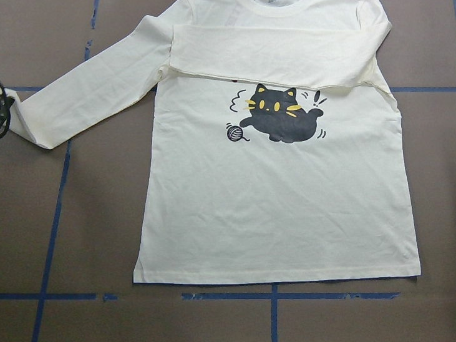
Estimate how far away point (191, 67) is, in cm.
90.4
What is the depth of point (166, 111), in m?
0.88
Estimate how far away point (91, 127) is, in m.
0.86
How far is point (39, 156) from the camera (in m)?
0.84
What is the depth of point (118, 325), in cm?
73.7
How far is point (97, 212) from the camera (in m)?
0.80
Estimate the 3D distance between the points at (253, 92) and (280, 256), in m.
0.33
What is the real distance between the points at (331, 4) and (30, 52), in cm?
65.7
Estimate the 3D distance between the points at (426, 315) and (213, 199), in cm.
42.8
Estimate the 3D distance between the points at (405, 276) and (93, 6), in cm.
85.7
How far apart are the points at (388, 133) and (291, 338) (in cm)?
41.7
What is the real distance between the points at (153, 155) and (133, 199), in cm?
9.0
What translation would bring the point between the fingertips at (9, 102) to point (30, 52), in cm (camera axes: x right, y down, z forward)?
-4.5, -11.9, 14.2
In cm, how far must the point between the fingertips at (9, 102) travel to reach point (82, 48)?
20.2
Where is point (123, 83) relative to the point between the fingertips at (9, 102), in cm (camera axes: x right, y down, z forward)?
16.5, -5.0, 10.9
